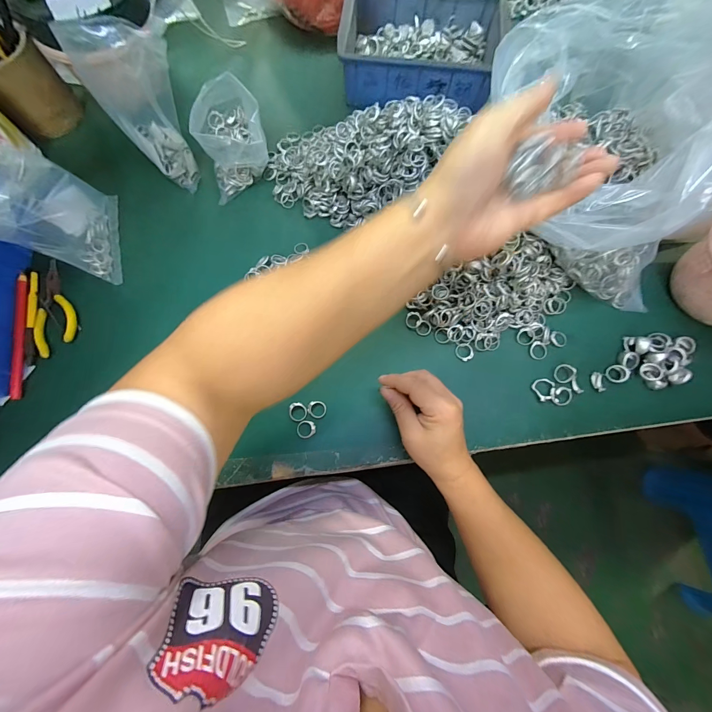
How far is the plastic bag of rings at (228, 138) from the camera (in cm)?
41.3
